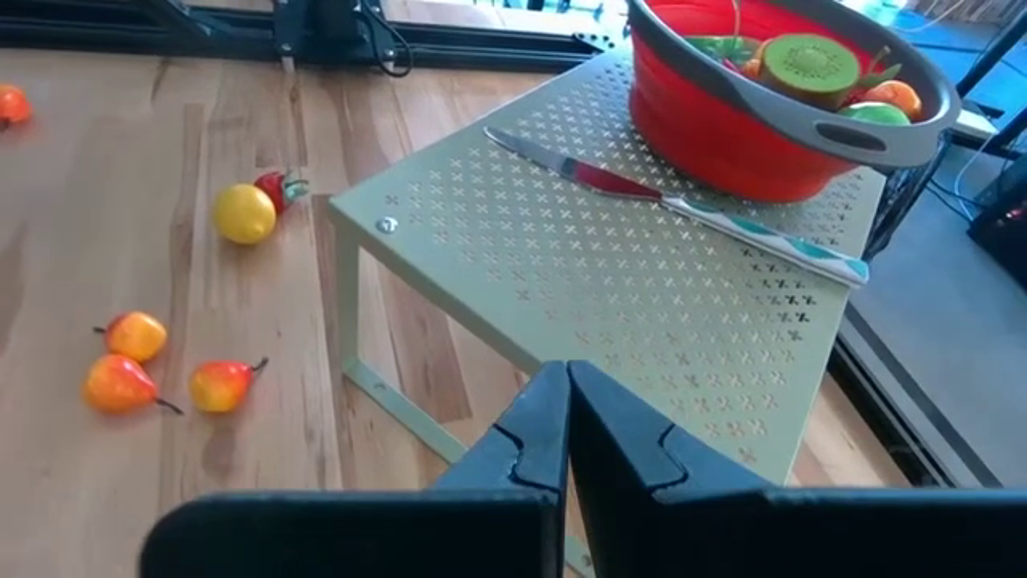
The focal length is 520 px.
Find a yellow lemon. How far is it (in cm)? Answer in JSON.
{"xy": [244, 207], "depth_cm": 37.9}
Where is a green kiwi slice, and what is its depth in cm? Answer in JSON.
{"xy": [811, 71], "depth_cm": 27.1}
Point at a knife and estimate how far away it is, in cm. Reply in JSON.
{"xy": [814, 257], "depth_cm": 28.7}
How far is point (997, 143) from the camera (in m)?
2.762
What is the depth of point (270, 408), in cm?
32.6
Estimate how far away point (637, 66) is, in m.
0.302
